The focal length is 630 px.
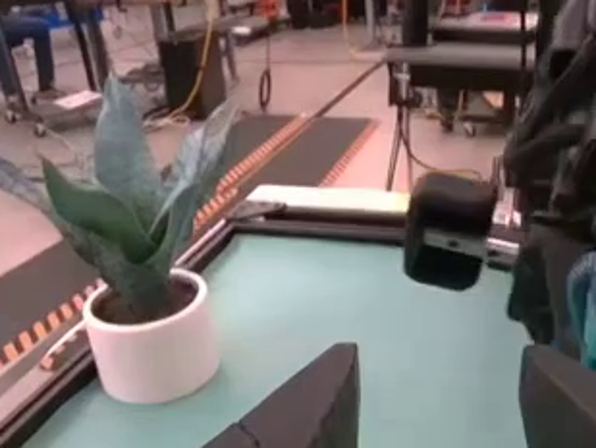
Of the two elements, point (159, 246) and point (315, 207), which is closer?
point (159, 246)

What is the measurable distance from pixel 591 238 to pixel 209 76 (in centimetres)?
395.8

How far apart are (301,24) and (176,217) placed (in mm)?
5020

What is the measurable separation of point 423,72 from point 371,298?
63.8cm

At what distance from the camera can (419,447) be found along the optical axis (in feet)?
1.44

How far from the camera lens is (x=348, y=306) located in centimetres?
63.1

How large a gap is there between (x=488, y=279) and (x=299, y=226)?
257mm

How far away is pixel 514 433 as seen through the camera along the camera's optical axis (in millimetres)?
440

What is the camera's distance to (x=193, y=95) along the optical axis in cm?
398.2

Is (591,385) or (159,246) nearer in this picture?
(591,385)

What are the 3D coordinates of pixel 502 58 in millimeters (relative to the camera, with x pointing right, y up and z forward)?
(368, 297, 1100)

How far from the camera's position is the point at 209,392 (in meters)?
0.53

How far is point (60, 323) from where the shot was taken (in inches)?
89.91

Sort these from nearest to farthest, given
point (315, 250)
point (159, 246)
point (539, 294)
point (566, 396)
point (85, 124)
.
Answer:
point (566, 396), point (539, 294), point (159, 246), point (315, 250), point (85, 124)

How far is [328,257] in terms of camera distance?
0.73 m

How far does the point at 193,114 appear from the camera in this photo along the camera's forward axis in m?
4.04

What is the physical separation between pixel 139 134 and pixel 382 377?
293 millimetres

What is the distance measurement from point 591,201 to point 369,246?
19.28 inches

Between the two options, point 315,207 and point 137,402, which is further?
point 315,207

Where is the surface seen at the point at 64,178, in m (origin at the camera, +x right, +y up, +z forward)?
(-0.149, 0.029, 0.431)

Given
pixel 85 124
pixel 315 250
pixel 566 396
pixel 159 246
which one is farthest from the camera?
pixel 85 124

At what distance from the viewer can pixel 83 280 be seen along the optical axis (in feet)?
8.38

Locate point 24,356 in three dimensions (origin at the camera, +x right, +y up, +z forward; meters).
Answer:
(-0.871, -0.429, 2.122)
